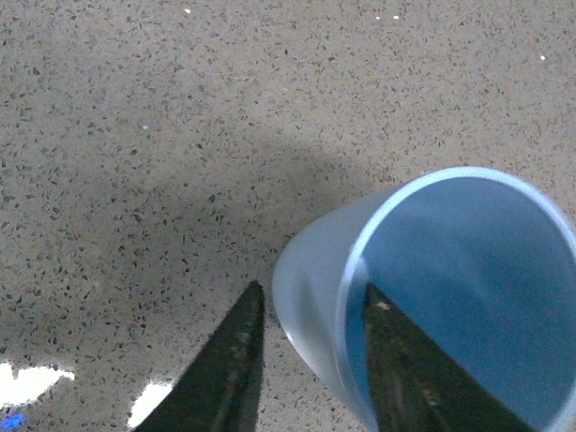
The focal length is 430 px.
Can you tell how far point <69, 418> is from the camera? It's about 161 mm away.
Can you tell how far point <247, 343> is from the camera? It's about 77 mm away.
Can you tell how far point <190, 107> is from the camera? It's about 195 mm away.
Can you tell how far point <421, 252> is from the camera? It's about 167 mm away.
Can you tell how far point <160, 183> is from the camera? It's about 185 mm away.
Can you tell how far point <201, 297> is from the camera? It's about 187 mm away.
